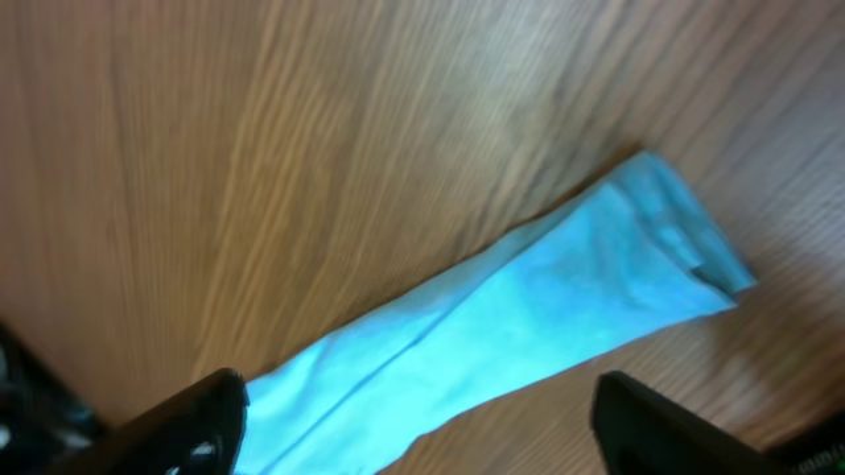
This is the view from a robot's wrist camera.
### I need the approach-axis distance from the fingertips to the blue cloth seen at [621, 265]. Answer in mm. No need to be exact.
119 mm

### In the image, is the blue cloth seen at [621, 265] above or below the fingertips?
Above

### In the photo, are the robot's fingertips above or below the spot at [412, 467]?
Above

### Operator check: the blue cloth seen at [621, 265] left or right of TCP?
Right

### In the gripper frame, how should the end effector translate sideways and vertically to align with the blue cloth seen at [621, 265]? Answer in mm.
Right 101 mm, down 32 mm

